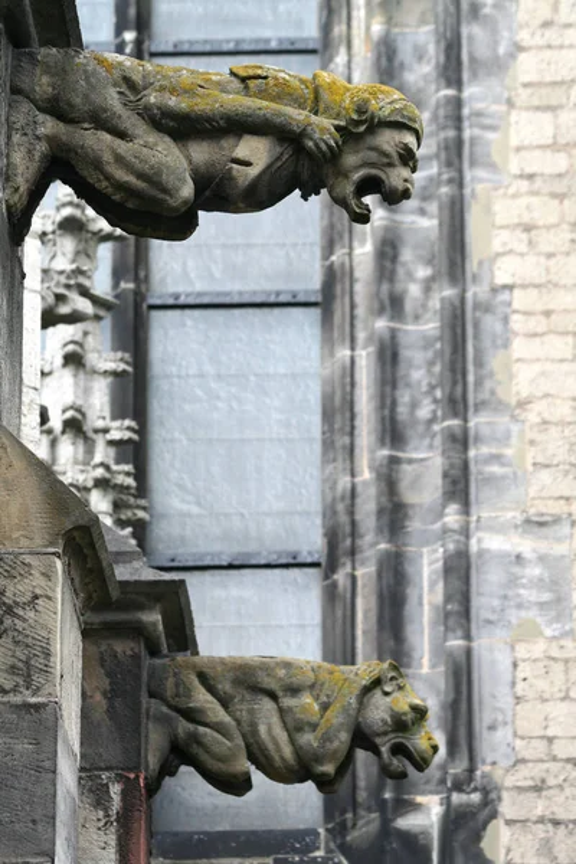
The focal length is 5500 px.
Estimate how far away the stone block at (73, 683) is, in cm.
761.8
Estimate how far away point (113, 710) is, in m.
9.514
